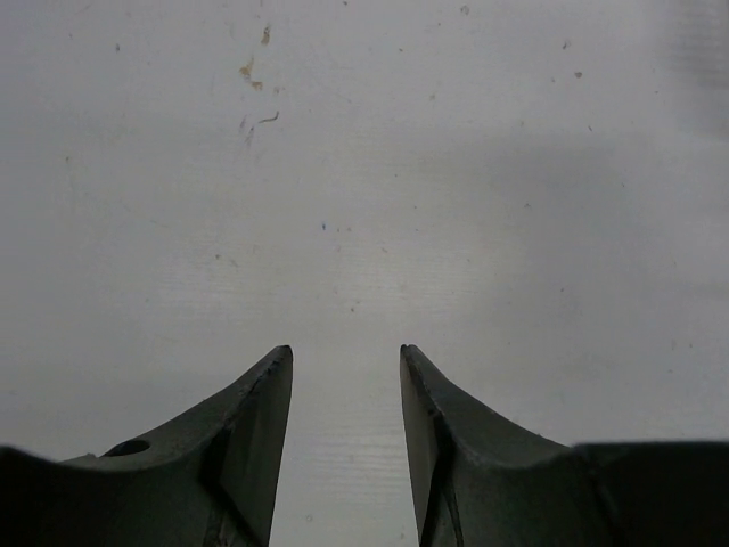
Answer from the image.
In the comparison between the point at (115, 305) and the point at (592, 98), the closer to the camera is the point at (115, 305).
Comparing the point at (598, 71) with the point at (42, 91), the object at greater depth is the point at (598, 71).
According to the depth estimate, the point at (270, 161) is 0.324 metres from the camera.
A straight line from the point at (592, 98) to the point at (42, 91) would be 0.420 metres long.
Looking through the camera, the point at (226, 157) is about 0.321 metres away.
